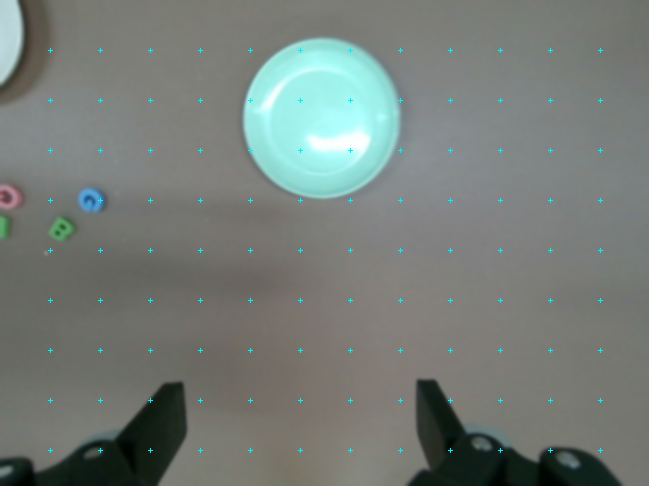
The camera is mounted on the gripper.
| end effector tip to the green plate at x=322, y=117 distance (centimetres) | 42.2 |
